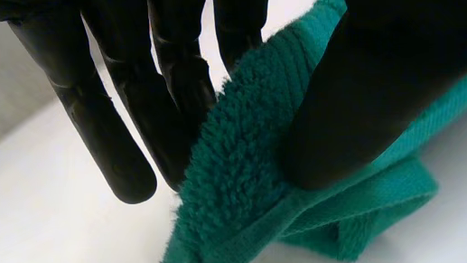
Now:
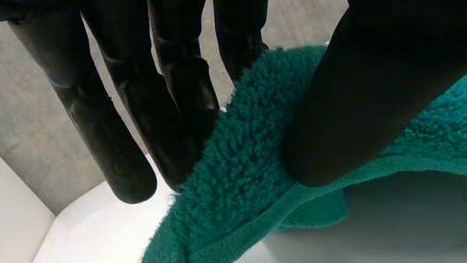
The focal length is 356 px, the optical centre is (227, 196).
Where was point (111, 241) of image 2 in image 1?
[41, 187]
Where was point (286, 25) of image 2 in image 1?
out of view
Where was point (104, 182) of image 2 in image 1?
[14, 132]
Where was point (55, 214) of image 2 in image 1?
out of view
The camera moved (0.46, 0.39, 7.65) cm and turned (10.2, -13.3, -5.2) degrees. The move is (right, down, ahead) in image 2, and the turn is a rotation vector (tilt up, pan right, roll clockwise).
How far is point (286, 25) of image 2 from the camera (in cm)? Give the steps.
Match in image 1: out of view, so can't triangulate
Estimated depth ≈ 64.3 cm
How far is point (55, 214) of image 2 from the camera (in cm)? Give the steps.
Match in image 1: out of view, so can't triangulate
Estimated depth ≈ 66.9 cm
